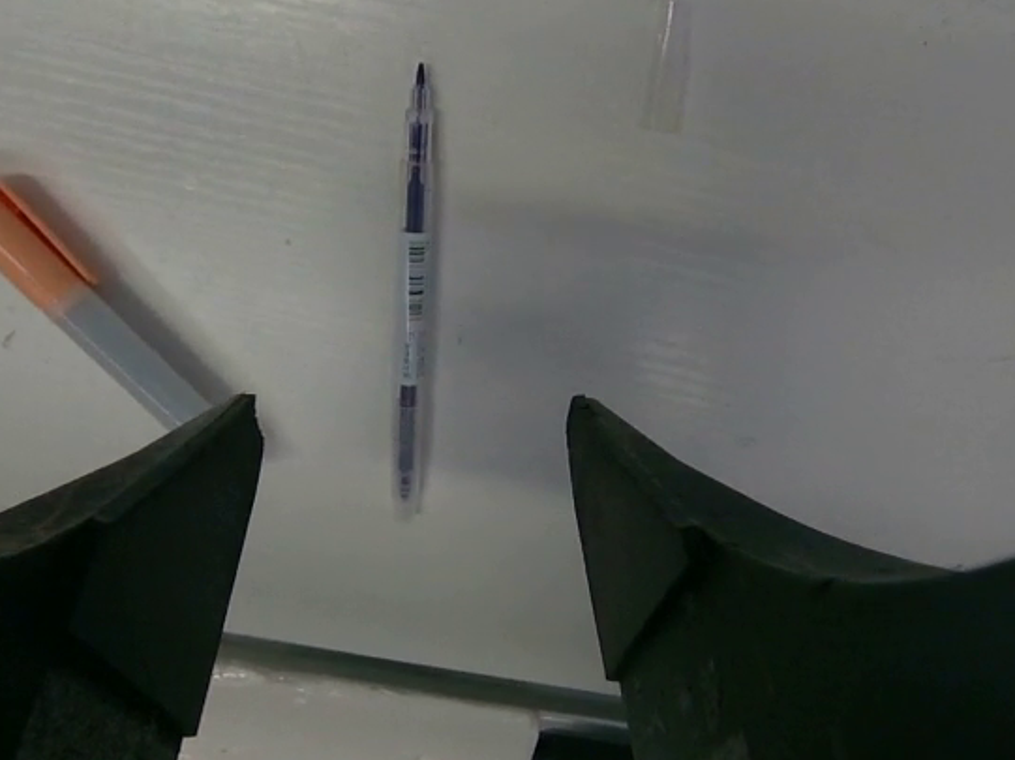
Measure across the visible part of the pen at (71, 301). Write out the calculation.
Real span ≈ 1.7 cm
Endpoints: (52, 321), (95, 279)
Span in the image = sqrt((95 - 52)^2 + (321 - 279)^2) = 60 px
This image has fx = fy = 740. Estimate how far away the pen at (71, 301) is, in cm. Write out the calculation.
Depth = focal length * real span / span in the image = 740 * 1.7 / 60 = 21.0 cm
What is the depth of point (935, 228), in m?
0.208
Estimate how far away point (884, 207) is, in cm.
20.7
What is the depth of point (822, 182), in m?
0.205
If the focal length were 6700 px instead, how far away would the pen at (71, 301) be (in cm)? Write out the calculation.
Depth = focal length * real span / span in the image = 6700 * 1.7 / 60 = 189.8 cm
